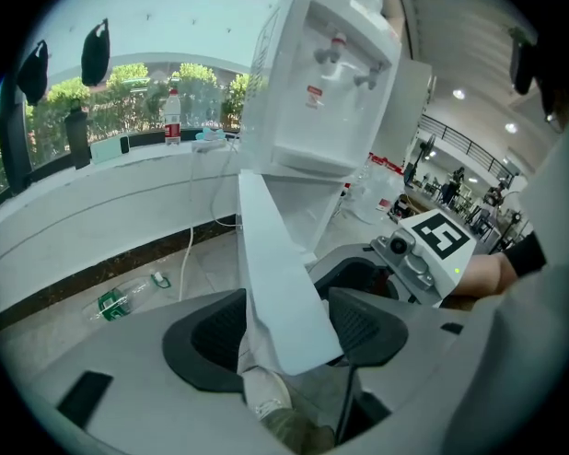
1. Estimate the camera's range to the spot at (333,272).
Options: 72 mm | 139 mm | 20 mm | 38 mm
139 mm
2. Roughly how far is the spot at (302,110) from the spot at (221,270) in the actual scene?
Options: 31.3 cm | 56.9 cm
56.9 cm
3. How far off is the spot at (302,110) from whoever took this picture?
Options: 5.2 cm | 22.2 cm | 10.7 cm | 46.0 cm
22.2 cm
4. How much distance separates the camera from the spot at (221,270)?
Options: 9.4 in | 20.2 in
20.2 in
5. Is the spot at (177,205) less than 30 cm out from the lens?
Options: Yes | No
No
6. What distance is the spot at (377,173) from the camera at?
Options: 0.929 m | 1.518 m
0.929 m
